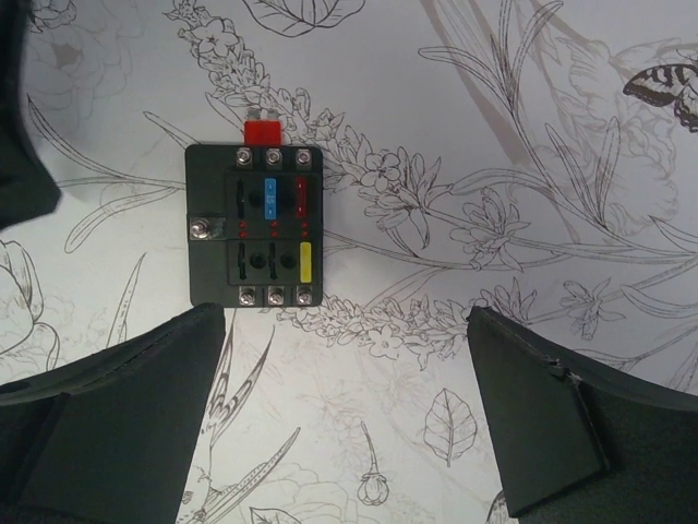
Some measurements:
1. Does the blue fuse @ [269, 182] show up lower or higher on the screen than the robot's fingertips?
higher
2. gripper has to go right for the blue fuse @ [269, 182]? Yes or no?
no
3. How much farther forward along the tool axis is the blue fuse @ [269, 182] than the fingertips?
roughly 0.074m
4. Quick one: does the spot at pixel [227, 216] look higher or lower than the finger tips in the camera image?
higher
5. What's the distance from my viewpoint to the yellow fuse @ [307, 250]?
roughly 0.207m
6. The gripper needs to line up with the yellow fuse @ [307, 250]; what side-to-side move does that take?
left by 0.016m
